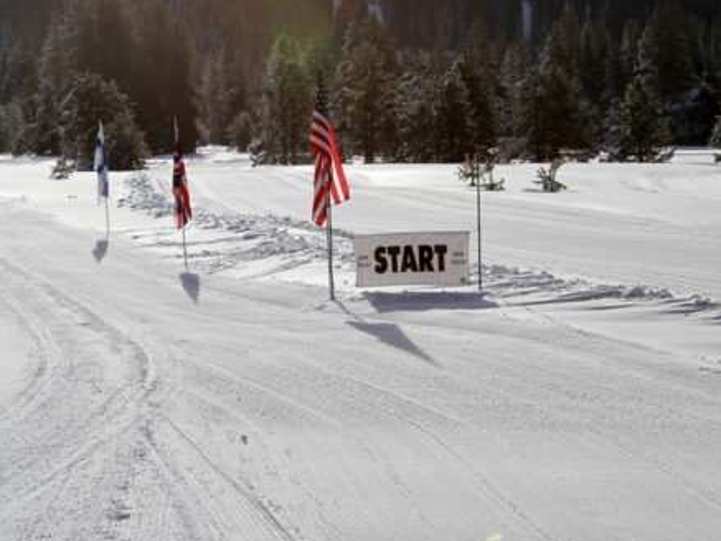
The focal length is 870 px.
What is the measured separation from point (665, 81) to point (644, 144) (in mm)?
26289

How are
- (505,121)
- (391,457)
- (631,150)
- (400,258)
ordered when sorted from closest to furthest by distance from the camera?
(391,457), (400,258), (631,150), (505,121)

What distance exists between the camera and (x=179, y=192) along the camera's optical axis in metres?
18.0

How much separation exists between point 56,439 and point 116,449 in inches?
24.7

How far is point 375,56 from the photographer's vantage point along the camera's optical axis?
5986 cm

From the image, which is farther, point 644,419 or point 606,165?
point 606,165

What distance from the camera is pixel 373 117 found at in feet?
199

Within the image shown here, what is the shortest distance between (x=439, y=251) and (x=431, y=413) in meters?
5.66

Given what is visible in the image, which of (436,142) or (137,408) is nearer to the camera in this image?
(137,408)

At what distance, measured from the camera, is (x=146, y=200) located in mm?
30462

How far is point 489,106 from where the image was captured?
57250mm

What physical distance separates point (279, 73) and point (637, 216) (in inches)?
1863

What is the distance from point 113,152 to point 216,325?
139ft

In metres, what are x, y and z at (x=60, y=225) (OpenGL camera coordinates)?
(-8.44, 1.28, -24.74)

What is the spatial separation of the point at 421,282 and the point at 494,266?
2.31 meters

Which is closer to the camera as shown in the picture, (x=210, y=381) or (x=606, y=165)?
(x=210, y=381)

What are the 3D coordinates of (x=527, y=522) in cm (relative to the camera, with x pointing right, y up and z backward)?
(105, -159, -551)

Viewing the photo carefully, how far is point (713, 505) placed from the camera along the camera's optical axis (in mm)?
5620

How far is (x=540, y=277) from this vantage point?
13.9 metres

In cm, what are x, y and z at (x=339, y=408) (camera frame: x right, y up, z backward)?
(-19, -126, -803)

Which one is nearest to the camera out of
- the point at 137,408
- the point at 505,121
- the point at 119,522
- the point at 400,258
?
the point at 119,522

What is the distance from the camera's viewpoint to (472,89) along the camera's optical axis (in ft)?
186

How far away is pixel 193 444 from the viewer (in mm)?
7127
